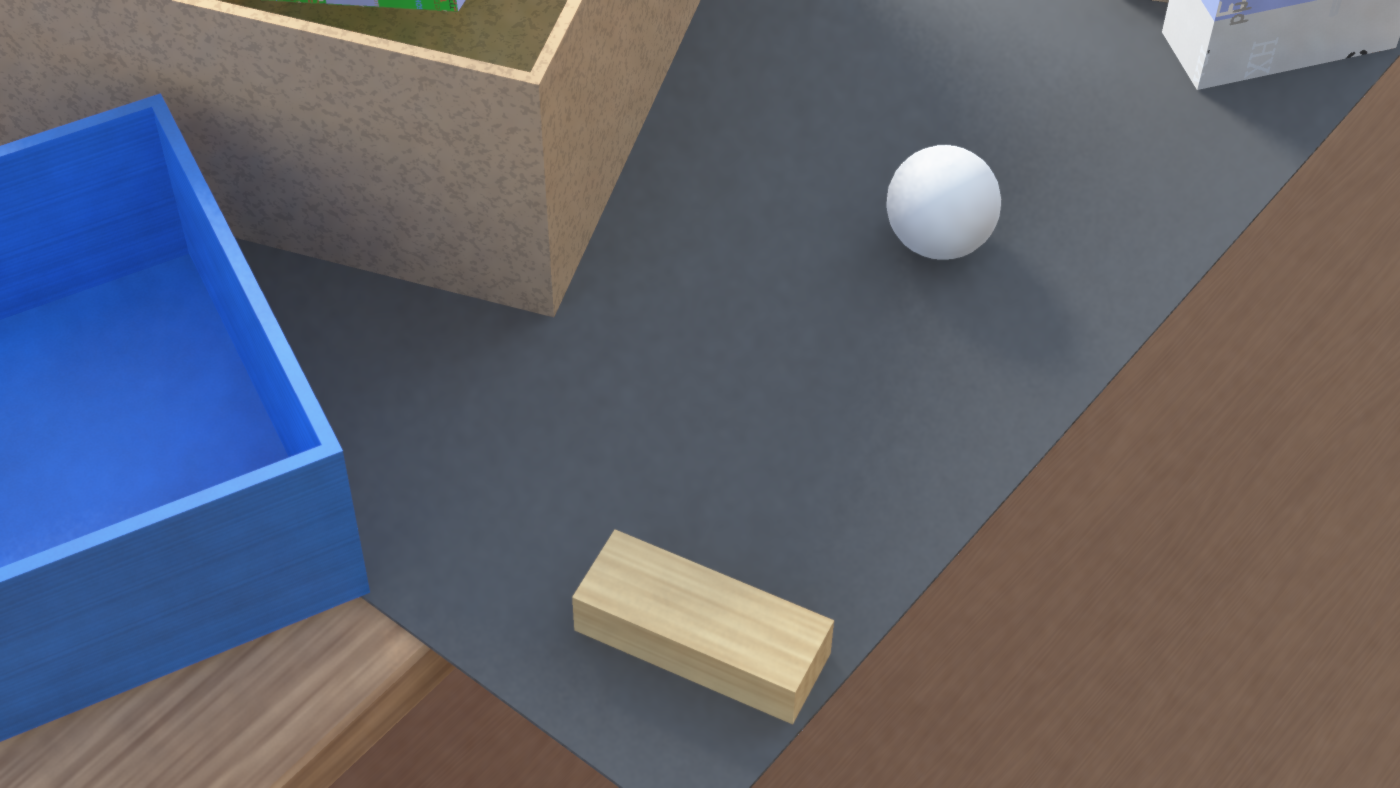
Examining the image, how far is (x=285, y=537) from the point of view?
72.8 centimetres

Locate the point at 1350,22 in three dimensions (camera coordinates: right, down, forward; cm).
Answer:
(26.2, -15.0, 91.9)

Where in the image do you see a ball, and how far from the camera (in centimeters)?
[943,202], 83.5 centimeters

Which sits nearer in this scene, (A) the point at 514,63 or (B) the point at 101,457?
(B) the point at 101,457

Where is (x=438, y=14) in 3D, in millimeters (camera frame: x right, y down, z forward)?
(-108, -157, 944)

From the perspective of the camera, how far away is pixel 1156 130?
911mm

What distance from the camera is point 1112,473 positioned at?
158.7 centimetres

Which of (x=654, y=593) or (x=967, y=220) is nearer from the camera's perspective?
(x=654, y=593)

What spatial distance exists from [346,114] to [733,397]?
0.170m

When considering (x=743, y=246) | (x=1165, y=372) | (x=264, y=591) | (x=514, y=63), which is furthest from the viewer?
(x=1165, y=372)

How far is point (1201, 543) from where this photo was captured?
1.552 meters

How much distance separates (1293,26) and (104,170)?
1.525 feet

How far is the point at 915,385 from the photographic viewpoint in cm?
83.0

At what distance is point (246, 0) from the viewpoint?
0.949m

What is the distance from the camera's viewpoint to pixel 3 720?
2.392 ft

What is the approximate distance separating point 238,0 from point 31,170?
0.179 m

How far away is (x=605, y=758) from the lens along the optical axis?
0.735 m

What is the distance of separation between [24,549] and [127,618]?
7.9 cm
